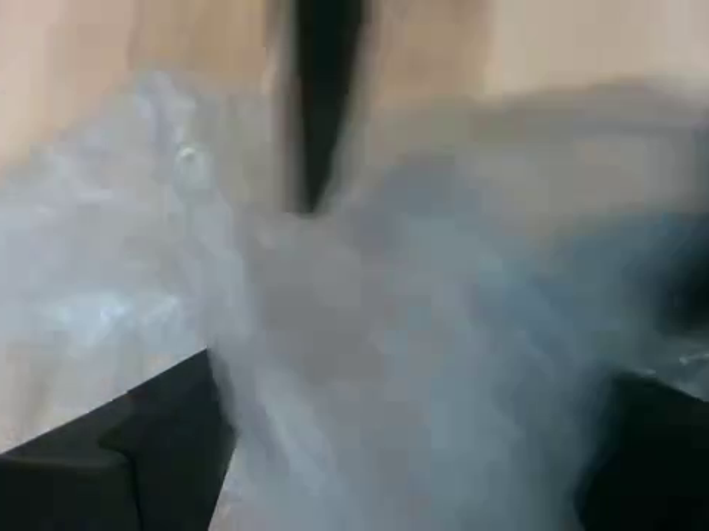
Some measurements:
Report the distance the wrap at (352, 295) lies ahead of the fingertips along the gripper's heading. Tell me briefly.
Still 67mm.
